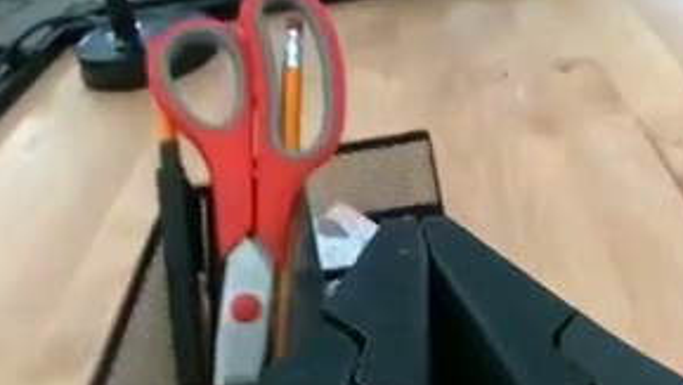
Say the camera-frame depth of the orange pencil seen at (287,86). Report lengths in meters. Looks like 0.277 meters.
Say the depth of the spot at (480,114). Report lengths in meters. Looks like 0.505 meters.
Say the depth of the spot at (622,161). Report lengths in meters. Looks like 0.430 meters.
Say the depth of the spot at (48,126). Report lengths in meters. Looks like 0.622 meters.
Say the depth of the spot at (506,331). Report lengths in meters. Looks like 0.073 meters.
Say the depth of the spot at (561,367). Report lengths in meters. Looks like 0.065 meters.
